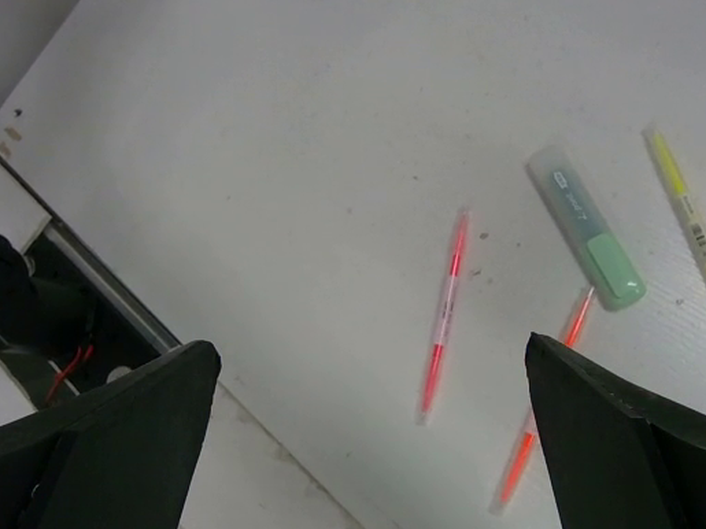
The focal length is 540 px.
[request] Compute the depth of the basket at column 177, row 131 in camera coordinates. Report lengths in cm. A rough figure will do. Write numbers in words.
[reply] Not in frame
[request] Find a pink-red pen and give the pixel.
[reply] column 444, row 311
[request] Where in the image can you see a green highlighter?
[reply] column 586, row 229
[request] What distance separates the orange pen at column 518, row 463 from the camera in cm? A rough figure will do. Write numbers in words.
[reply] Thirty-four centimetres
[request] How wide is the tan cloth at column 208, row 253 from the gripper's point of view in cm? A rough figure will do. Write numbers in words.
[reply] No tan cloth visible
